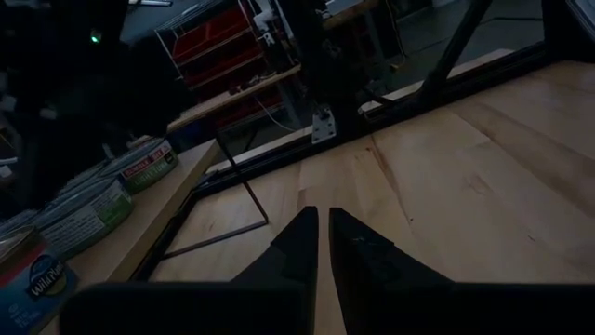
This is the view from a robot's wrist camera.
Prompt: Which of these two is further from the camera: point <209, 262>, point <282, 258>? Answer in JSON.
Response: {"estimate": "point <209, 262>"}

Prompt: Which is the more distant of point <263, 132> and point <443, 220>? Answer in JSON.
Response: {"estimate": "point <263, 132>"}

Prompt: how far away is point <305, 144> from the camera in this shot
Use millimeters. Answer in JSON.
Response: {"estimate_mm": 619}

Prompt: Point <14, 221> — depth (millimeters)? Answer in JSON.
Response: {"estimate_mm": 298}

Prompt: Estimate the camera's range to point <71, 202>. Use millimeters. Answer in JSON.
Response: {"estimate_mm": 289}

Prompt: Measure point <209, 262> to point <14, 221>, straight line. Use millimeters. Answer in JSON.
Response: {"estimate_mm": 220}

